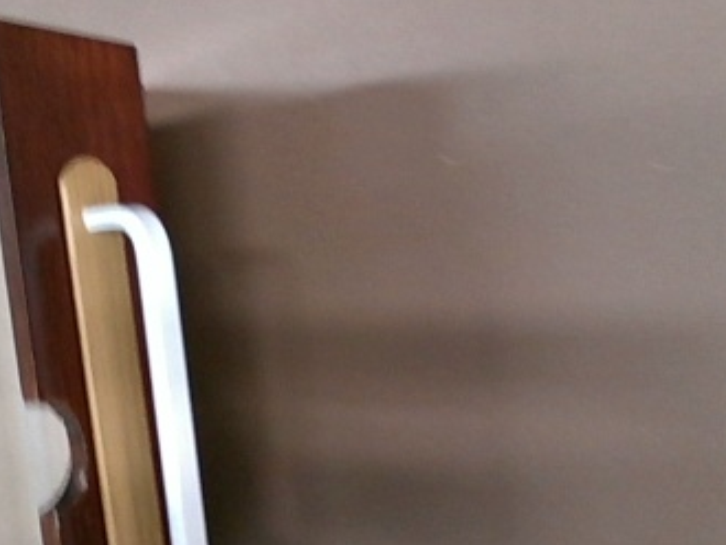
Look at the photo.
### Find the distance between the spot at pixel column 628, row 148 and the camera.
378 millimetres

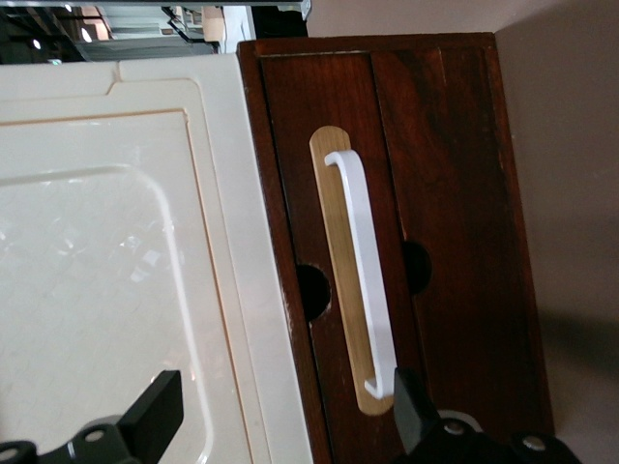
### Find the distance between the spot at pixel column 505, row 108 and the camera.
287 millimetres

